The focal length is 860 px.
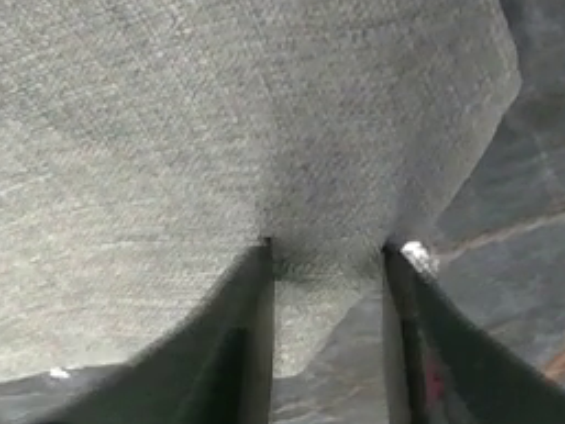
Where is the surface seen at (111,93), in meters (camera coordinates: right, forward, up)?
(-0.028, 0.141, 0.020)

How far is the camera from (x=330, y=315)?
7.38 inches

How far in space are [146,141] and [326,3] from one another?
44 mm

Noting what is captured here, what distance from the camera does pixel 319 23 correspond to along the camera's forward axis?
0.127 metres

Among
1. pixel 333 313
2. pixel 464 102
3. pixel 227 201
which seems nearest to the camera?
pixel 464 102

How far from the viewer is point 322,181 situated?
154mm

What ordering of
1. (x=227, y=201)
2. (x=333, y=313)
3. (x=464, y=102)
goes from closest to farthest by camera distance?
(x=464, y=102)
(x=227, y=201)
(x=333, y=313)

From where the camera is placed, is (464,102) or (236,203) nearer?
(464,102)

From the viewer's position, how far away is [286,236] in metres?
0.167

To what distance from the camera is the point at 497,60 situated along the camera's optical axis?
131 mm

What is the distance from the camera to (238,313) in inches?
4.37

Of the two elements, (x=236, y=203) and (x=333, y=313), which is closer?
(x=236, y=203)

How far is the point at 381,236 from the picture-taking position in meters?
0.164

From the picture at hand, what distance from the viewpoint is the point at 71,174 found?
0.517 ft

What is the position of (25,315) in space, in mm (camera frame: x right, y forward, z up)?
(-56, 194, -22)

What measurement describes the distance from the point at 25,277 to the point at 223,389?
10.5 cm

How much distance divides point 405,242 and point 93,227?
0.060m

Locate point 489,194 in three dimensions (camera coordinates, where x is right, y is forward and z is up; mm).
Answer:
(38, 158, 3)

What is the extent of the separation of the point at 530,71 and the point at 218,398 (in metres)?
0.077

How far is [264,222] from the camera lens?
0.541ft

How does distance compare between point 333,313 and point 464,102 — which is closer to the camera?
point 464,102

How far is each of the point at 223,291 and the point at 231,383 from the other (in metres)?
0.030
